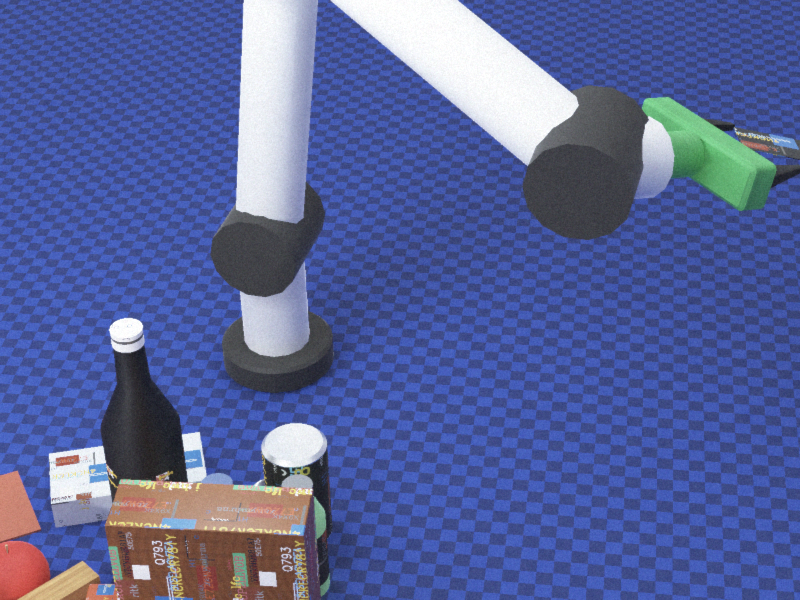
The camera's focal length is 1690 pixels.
What is the true 3D distance from the spot at (788, 150) to the spot at (265, 458)? Reply in plain English.

~2.0 feet

Order the spot at (788, 150) and the spot at (713, 69) by distance to the camera: which is closest? Reply in plain English.

The spot at (788, 150), I think.

dist the spot at (713, 69) to the spot at (139, 482)? Reply in plain English.

Roughly 4.5 feet in a straight line.

Say the depth of the spot at (63, 459). Reply in plain English.

Its depth is about 5.9 feet.

